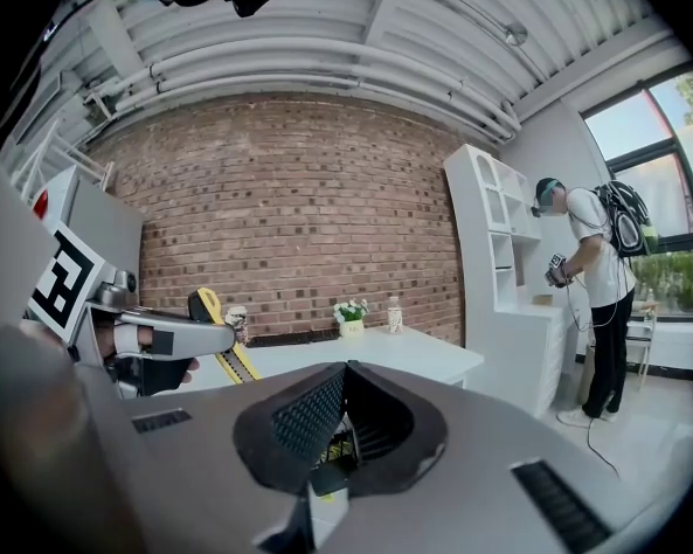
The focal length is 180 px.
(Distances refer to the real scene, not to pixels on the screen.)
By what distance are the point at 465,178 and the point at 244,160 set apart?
4.666 feet

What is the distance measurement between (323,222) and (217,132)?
98.8cm

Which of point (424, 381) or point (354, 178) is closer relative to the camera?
point (424, 381)

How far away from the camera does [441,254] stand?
114.1 centimetres

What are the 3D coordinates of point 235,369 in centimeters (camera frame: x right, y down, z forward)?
(-11.3, 9.5, 15.2)

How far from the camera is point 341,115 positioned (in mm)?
1028

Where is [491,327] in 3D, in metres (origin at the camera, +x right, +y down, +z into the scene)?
(0.891, 0.316, 0.890)

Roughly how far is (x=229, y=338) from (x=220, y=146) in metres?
1.31

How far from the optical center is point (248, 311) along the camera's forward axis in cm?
85.0

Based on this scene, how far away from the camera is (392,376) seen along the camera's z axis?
8.7cm

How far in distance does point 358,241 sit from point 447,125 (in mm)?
1619

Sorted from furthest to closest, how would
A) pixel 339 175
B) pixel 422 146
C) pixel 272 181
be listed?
pixel 422 146
pixel 339 175
pixel 272 181

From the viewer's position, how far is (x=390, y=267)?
104.5 centimetres

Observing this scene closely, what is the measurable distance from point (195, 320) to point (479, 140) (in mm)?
2620

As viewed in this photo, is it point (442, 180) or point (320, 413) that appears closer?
point (320, 413)

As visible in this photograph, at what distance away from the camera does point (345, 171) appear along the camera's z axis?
1008 millimetres

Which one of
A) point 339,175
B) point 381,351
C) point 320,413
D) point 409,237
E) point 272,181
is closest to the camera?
point 320,413

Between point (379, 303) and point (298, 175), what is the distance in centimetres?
89.0

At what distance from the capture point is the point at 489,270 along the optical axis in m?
0.90

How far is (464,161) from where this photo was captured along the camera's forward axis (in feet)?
3.11

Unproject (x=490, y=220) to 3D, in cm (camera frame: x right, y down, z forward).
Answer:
(88.1, -34.6, 88.1)

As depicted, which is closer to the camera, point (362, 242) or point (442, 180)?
point (362, 242)

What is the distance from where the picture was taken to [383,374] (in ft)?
0.30
